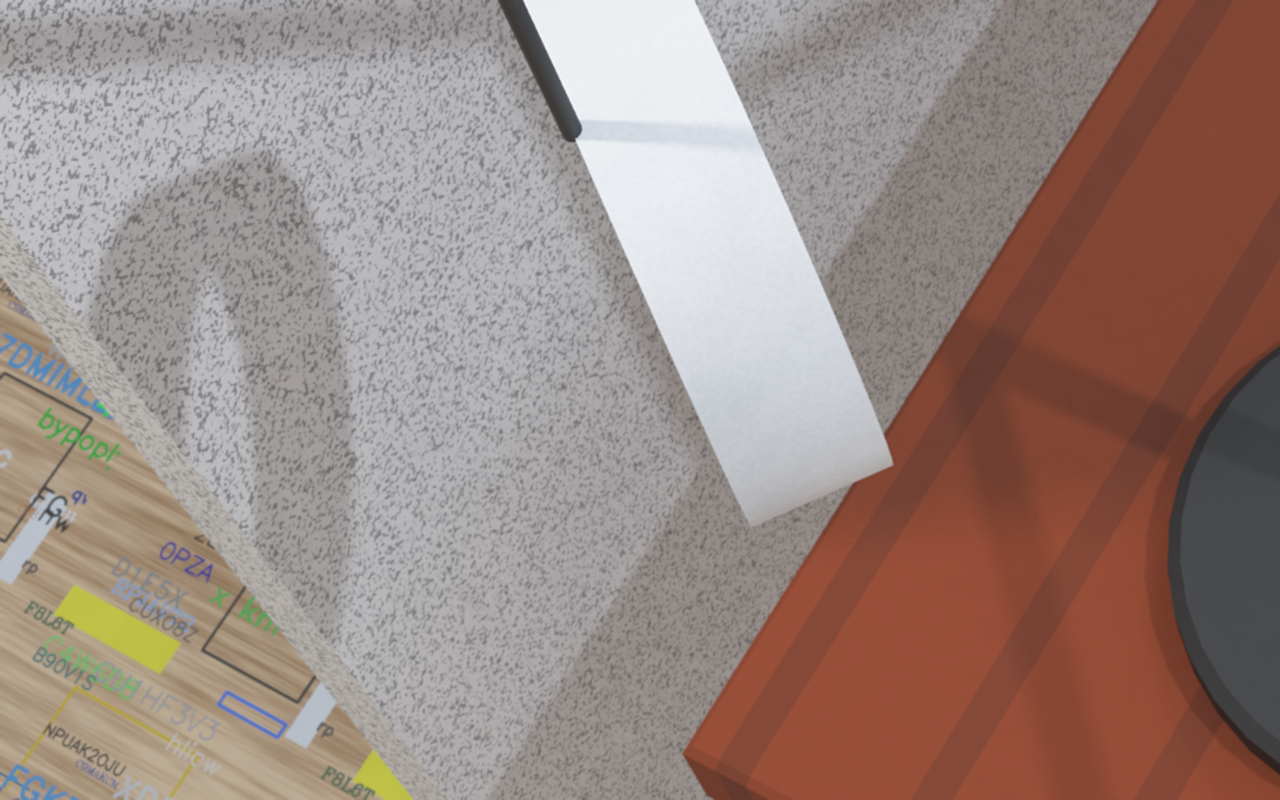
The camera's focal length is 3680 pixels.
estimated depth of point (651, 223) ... 53 centimetres
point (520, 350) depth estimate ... 88 centimetres
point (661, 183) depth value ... 53 centimetres
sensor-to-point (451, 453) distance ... 87 centimetres
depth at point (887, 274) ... 105 centimetres
